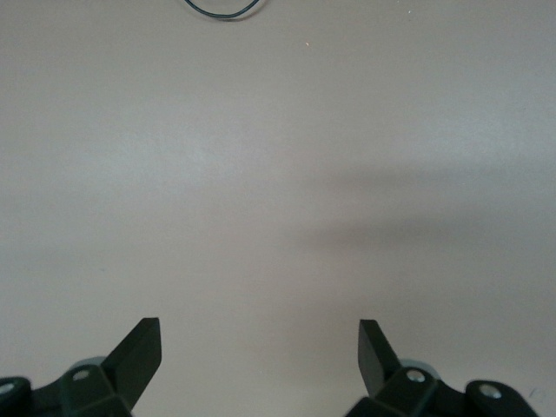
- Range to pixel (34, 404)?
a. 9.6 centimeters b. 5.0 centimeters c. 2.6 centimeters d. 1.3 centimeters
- a
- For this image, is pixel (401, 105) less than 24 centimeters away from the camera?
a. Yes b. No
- b
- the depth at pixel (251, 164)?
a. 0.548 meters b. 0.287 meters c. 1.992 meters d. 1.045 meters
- a
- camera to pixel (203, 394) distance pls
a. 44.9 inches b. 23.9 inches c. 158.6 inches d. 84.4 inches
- b
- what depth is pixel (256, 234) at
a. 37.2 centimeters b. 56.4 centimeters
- b
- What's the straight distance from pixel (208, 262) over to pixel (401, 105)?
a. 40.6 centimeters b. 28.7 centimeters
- a
